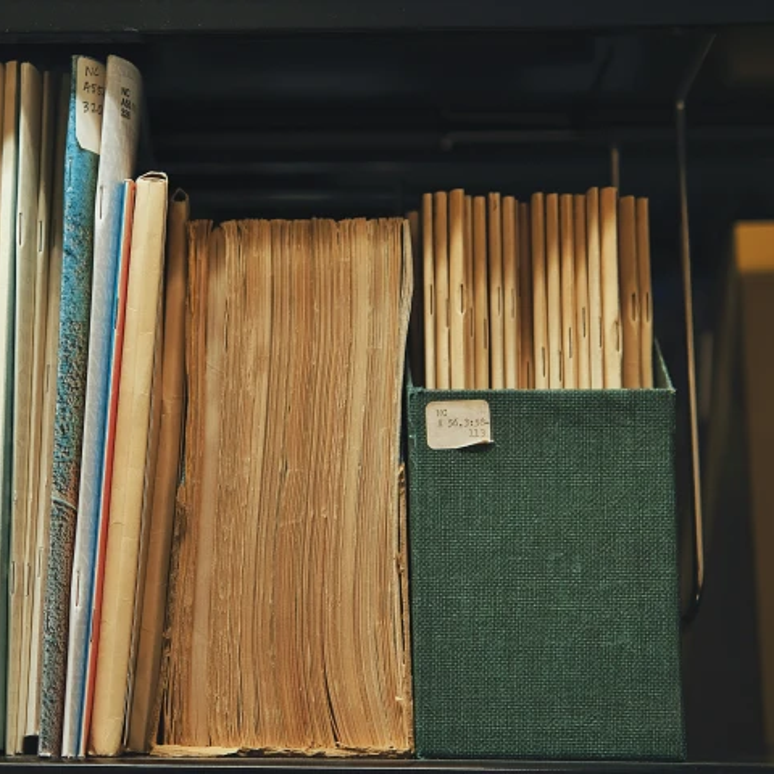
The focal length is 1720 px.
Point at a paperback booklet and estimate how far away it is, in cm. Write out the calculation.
Location: (100, 371)
Endpoints: (71, 753), (120, 62)
Apparent size = √((120 - 71)² + (753 - 62)²) = 693 px
Real size ≈ 27.3 cm
Depth = focal length × real size / apparent size = 1720 × 27.3 / 693 = 67.8 cm
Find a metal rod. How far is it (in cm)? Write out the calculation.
Location: (689, 324)
Endpoints: (694, 615), (703, 39)
Apparent size = √((703 - 694)² + (615 - 39)²) = 576 px
Real size ≈ 24.6 cm
Depth = focal length × real size / apparent size = 1720 × 24.6 / 576 = 73.5 cm
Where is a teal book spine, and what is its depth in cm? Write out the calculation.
Location: (68, 381)
Endpoints: (49, 753), (87, 62)
Apparent size = √((87 - 49)² + (753 - 62)²) = 692 px
Real size ≈ 27.3 cm
Depth = focal length × real size / apparent size = 1720 × 27.3 / 692 = 67.9 cm
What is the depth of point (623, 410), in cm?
67.7
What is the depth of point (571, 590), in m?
0.671
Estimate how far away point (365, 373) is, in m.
0.697
